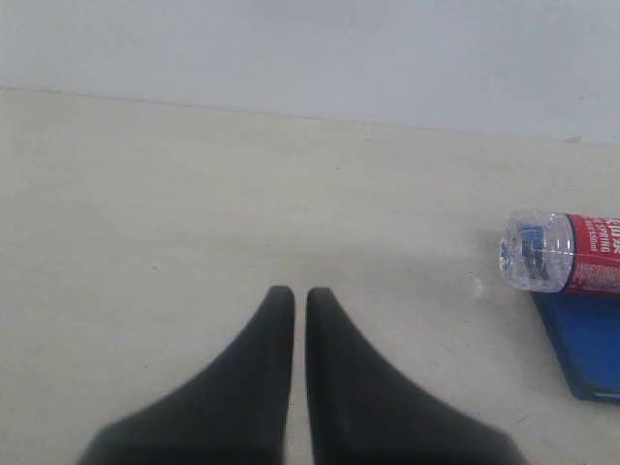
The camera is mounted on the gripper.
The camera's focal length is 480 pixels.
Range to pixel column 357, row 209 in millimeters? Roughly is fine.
492 millimeters.
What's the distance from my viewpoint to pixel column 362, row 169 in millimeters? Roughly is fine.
567 millimeters.
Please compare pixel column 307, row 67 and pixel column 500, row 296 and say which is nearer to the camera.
Pixel column 500, row 296.
